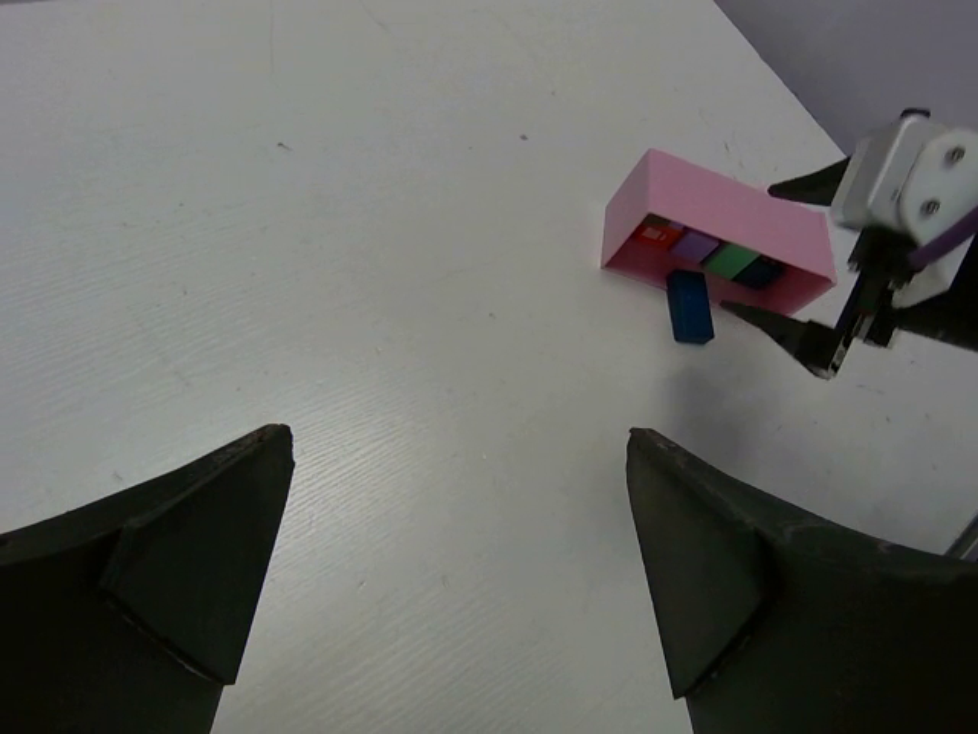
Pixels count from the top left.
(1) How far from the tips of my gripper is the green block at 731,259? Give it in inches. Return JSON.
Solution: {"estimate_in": 15.5}
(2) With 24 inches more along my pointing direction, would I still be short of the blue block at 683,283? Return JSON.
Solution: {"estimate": false}
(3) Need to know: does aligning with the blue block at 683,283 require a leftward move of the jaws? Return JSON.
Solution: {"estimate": false}
